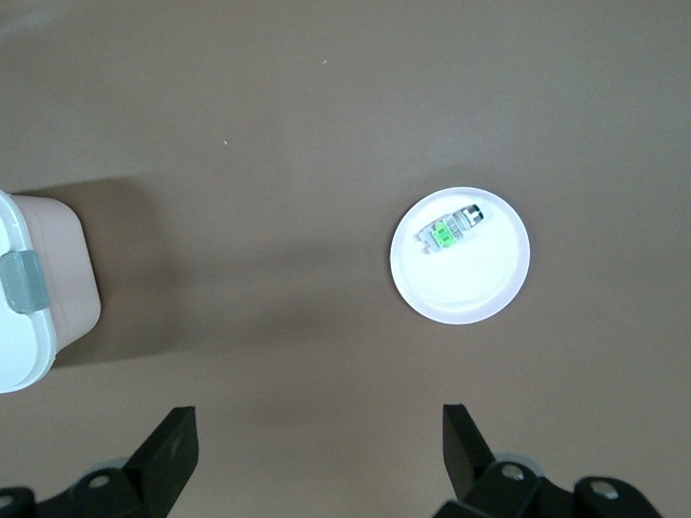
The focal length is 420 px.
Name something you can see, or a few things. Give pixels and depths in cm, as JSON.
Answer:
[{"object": "box", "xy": [28, 291], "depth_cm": 43.4}, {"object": "green-topped switch", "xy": [451, 230], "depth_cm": 53.6}]

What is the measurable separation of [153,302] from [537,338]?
1.791 feet

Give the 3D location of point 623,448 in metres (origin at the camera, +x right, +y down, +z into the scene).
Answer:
(0.403, 0.275, 0.605)

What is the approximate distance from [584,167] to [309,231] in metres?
0.374

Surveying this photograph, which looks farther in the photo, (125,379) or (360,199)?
(125,379)

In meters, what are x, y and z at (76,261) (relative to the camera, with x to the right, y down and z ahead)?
(-0.355, 0.001, 0.541)

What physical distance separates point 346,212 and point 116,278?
0.342 m

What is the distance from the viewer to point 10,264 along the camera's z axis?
42.8 cm

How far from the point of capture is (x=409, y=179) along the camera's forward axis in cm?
55.6

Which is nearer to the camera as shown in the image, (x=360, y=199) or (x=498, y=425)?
(x=360, y=199)

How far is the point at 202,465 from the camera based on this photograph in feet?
2.082

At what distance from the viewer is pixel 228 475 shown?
2.086ft

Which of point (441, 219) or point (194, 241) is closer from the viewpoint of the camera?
point (441, 219)

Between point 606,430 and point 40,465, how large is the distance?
85.8 cm

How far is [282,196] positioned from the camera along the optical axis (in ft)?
1.856

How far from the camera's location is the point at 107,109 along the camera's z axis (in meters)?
0.555

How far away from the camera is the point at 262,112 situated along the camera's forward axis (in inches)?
21.61

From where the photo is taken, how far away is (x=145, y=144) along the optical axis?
561 mm
